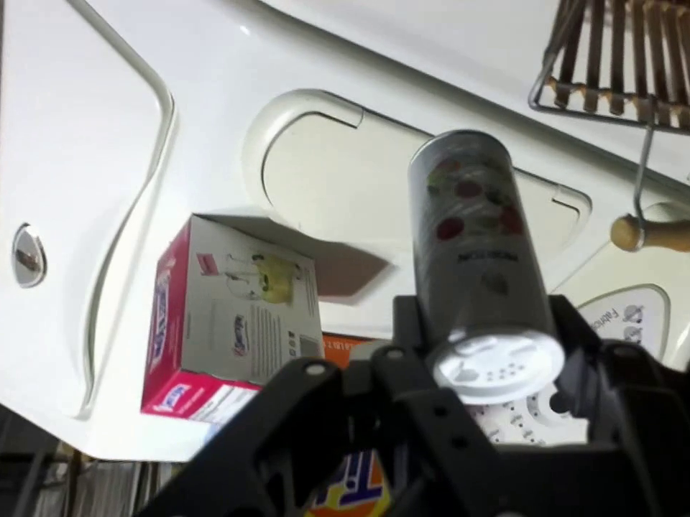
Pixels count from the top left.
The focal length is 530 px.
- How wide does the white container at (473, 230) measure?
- 0.038 metres
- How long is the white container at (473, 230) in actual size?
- 0.097 metres
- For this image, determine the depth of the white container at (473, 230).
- 0.161 metres
